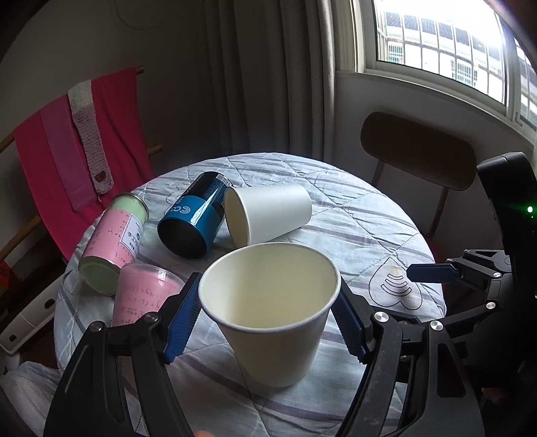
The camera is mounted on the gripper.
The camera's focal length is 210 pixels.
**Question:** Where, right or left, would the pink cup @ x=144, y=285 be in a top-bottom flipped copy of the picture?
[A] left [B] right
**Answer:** [A] left

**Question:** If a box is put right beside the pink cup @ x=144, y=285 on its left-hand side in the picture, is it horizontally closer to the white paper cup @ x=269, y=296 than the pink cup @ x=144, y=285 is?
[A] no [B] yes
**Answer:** [A] no

